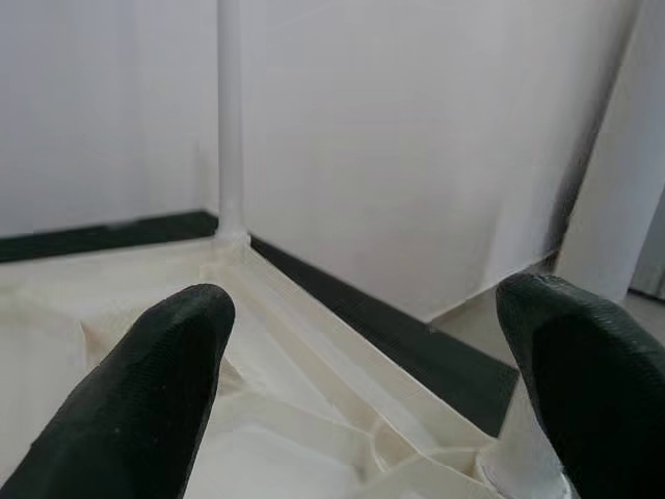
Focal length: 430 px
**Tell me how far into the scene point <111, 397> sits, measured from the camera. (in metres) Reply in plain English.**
Measured from the camera, point <111, 397> is 0.061m away.

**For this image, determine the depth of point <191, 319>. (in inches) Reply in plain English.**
The range from the camera to point <191, 319> is 3.1in.

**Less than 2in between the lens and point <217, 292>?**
Nope

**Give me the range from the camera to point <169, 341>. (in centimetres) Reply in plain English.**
The range from the camera to point <169, 341> is 7.2cm.

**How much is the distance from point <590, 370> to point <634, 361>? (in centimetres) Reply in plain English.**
Point <590, 370> and point <634, 361> sit about 0.8cm from each other.

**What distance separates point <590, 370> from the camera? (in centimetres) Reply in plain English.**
Point <590, 370> has a depth from the camera of 7.0cm.

